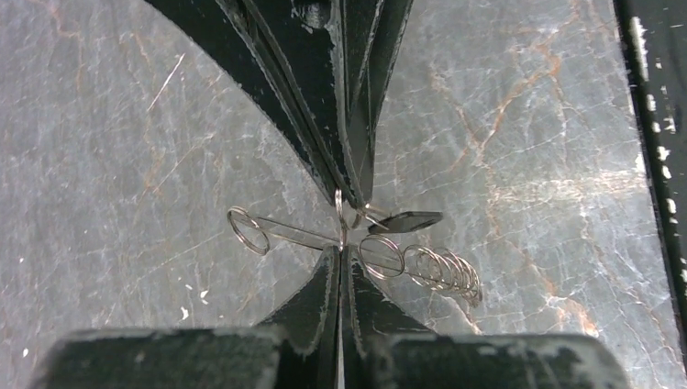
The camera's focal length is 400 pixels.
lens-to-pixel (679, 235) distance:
22.9 cm
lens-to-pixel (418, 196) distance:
28.9 cm
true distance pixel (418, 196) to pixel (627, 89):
15.1 cm
